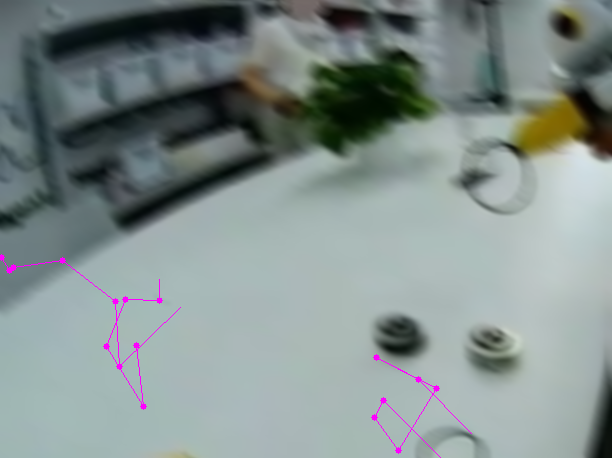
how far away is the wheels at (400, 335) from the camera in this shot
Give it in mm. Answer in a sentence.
Its depth is about 341 mm.

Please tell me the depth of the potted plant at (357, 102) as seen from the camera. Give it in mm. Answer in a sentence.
The potted plant at (357, 102) sits about 904 mm away.

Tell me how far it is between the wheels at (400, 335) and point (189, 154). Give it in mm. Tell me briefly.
Approximately 2497 mm.

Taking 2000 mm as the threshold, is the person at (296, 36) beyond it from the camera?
no

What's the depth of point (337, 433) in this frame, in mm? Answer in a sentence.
The camera is 273 mm from point (337, 433).

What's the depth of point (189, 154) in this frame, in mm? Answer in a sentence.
It's 2590 mm away.

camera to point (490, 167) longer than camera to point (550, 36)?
yes

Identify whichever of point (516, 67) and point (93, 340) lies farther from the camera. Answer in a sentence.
Point (516, 67) is deeper.

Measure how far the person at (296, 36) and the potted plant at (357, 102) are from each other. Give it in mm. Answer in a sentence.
I'd say 966 mm.

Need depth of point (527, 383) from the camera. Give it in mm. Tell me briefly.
Looks like 258 mm.

